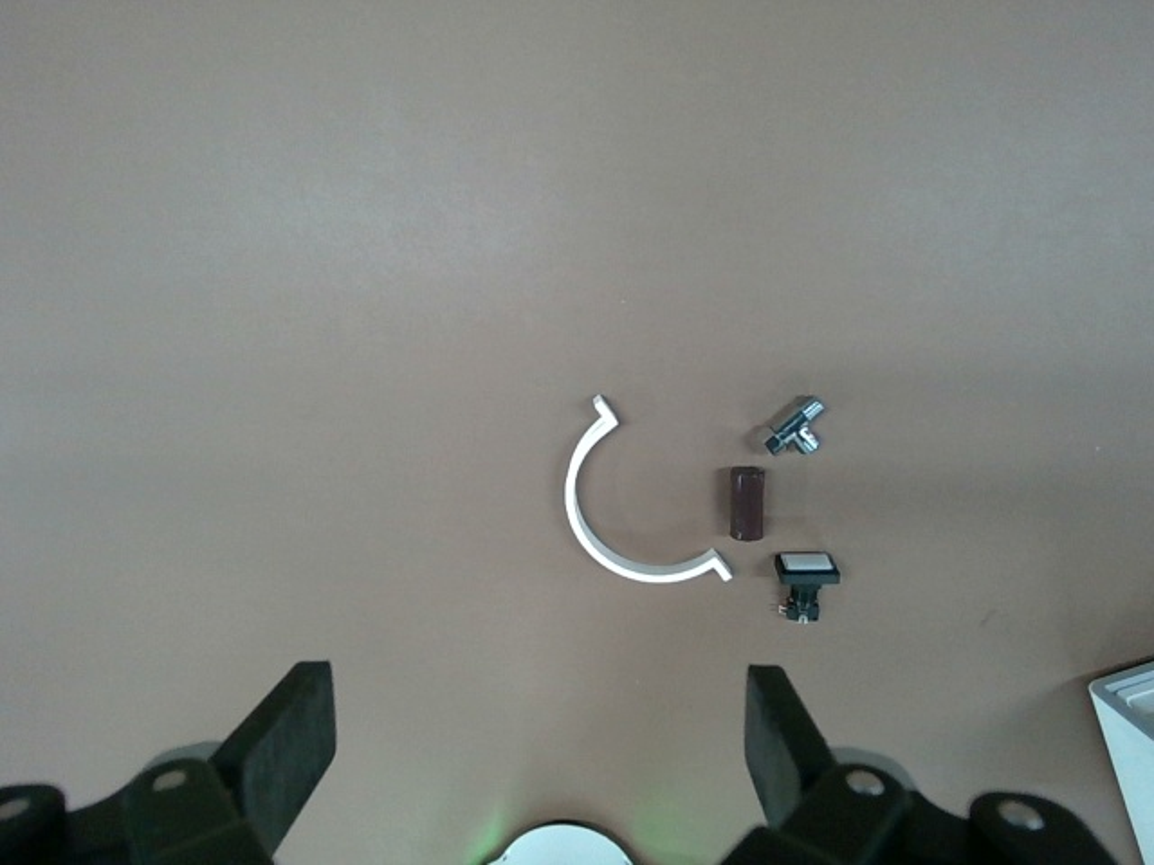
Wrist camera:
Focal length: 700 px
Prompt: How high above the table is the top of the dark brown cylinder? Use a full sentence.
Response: The top of the dark brown cylinder is 24 millimeters above the table.

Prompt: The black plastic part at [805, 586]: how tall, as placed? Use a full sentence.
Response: The black plastic part at [805, 586] stands 34 millimeters high.

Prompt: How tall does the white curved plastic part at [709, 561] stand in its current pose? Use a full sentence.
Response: The white curved plastic part at [709, 561] stands 20 millimeters high.

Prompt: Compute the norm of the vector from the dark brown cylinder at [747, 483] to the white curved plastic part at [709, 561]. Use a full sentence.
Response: From the dark brown cylinder at [747, 483] to the white curved plastic part at [709, 561] it is 80 millimeters.

